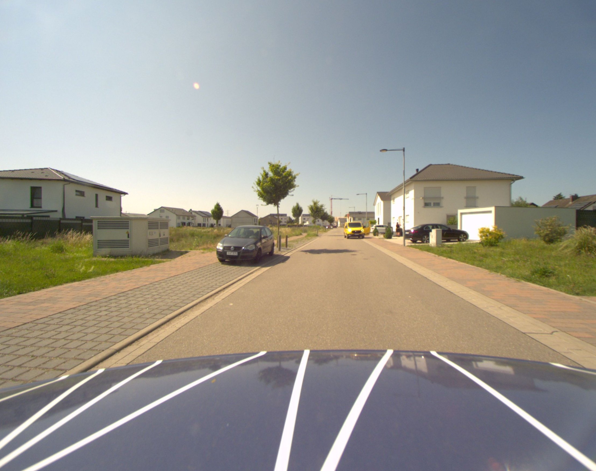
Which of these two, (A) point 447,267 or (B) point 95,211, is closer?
(A) point 447,267

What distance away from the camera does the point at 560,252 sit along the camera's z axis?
9.82m

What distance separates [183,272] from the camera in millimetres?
8409

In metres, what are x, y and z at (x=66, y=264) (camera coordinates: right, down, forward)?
(-8.31, 1.02, 9.28)

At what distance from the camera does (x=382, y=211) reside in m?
40.6

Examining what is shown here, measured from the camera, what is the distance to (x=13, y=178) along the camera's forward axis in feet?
83.7

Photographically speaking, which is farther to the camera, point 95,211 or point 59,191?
point 95,211

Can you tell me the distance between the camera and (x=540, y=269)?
290 inches

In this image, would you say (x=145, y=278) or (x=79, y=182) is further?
(x=79, y=182)

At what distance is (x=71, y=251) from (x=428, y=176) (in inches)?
1086

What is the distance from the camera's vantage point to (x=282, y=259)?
12.2 m

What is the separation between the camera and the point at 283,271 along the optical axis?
8.87m

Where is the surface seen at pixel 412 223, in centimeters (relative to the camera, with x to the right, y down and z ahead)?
(1174, -125, 2456)

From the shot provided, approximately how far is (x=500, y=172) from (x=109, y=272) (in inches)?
1225

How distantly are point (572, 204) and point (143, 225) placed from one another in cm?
8327

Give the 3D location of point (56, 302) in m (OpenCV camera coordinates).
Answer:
(-4.99, 1.37, 5.37)

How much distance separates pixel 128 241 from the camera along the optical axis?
421 inches

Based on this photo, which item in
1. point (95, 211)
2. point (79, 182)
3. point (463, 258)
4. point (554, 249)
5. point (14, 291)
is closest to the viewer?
point (14, 291)

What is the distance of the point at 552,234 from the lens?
13.4m

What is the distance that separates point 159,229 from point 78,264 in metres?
3.56

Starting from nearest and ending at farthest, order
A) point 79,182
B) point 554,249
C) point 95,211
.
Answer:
point 554,249 → point 79,182 → point 95,211

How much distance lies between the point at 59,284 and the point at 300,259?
26.6 ft

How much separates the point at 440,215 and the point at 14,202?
43054 millimetres
